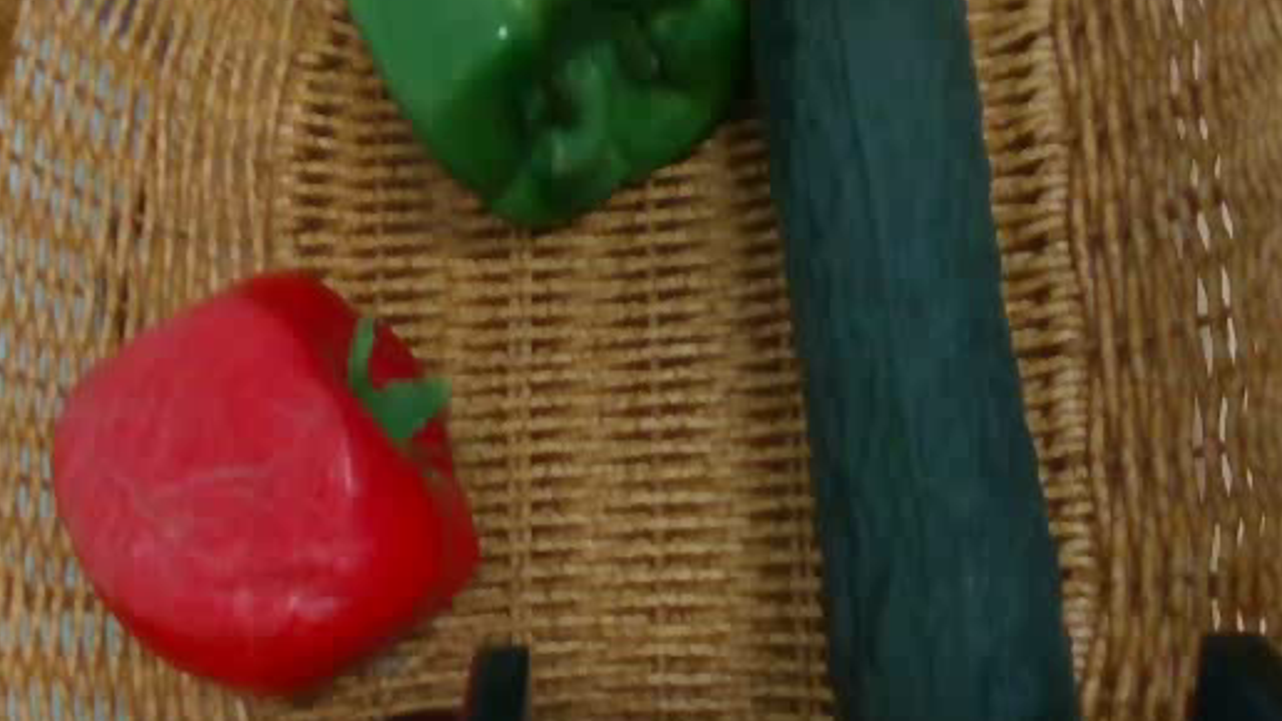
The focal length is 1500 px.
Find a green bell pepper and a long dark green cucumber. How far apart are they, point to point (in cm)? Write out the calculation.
Green bell pepper: at (542, 33), depth ≈ 26.9 cm
Long dark green cucumber: at (922, 493), depth ≈ 22.2 cm
Gap across the image ≈ 10.1 cm
Depth gap = 26.9 - 22.2 = 4.7 cm
Straight-line distance = √(gap across the image² + depth gap²) = √(10.1² + 4.7²) = 11.1 cm
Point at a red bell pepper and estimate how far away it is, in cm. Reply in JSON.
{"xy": [259, 520], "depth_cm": 25.7}
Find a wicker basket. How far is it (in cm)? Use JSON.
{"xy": [1208, 294], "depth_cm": 25.8}
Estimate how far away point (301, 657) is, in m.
0.26
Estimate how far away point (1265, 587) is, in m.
0.24
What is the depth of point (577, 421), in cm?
30.6
